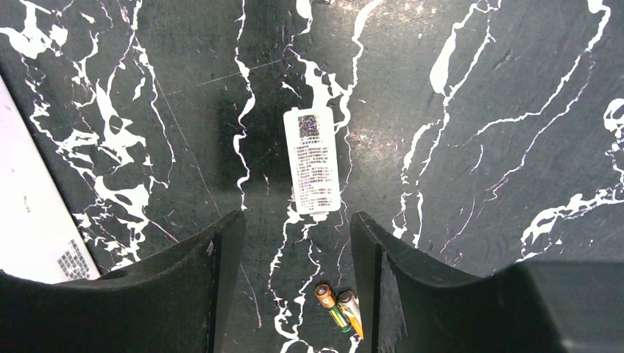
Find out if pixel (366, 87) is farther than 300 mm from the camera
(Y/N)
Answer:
N
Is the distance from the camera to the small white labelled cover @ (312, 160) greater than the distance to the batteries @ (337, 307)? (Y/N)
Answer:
N
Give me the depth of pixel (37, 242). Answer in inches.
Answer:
roughly 6.0 in
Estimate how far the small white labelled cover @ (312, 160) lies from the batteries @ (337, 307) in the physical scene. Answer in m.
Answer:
roughly 0.108 m
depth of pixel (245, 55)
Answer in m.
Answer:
roughly 0.142 m
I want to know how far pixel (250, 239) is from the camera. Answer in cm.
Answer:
roughly 19.1 cm
